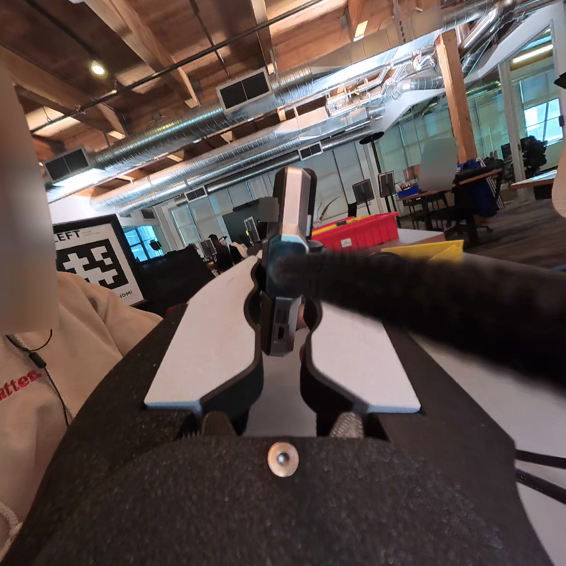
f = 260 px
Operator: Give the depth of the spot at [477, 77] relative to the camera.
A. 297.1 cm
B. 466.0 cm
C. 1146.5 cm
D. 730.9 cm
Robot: B.
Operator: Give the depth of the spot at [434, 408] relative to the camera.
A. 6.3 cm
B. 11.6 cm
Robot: A.
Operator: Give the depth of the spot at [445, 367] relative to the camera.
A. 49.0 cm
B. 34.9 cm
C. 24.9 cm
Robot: B.
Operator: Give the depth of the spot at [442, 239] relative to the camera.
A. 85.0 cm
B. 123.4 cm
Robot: A.
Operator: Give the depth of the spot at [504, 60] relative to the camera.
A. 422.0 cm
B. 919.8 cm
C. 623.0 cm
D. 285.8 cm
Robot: A.
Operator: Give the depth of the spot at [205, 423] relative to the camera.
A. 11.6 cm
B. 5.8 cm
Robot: B.
